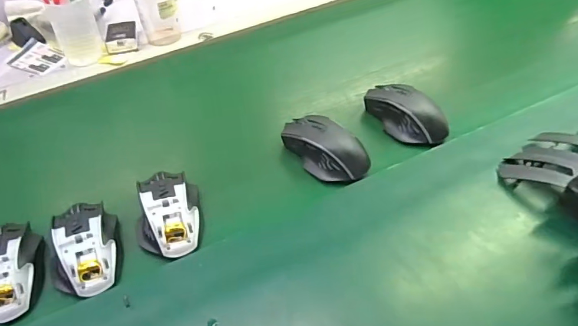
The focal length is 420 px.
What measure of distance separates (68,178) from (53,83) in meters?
0.254

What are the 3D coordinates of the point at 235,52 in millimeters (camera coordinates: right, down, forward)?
(-119, -234, 899)

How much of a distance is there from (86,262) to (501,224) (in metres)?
0.431

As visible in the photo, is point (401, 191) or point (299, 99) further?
point (299, 99)

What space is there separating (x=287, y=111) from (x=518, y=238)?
0.666m

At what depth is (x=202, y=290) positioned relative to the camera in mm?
401

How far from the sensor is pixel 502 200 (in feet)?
1.657

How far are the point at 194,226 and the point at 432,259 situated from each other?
244mm

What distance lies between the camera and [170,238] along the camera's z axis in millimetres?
431

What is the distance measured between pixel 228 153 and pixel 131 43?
364 millimetres

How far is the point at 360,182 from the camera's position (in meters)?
0.519

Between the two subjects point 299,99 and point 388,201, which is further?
point 299,99

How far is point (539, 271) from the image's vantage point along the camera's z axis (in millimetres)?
441

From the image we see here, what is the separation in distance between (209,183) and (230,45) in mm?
310

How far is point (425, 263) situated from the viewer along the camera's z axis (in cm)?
44.5

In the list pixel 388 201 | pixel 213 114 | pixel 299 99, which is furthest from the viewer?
pixel 299 99

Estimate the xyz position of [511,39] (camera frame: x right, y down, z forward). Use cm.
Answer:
(68.6, -39.0, 149.5)

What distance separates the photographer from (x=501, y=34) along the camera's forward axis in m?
1.471

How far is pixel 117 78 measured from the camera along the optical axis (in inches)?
29.82

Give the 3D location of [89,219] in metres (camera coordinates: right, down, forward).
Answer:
(-0.212, 0.060, 0.416)

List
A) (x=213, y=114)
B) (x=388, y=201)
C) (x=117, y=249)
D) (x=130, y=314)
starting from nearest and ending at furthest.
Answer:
(x=130, y=314), (x=117, y=249), (x=388, y=201), (x=213, y=114)

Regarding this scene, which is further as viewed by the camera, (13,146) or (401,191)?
(13,146)

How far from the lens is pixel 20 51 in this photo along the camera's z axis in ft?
2.249
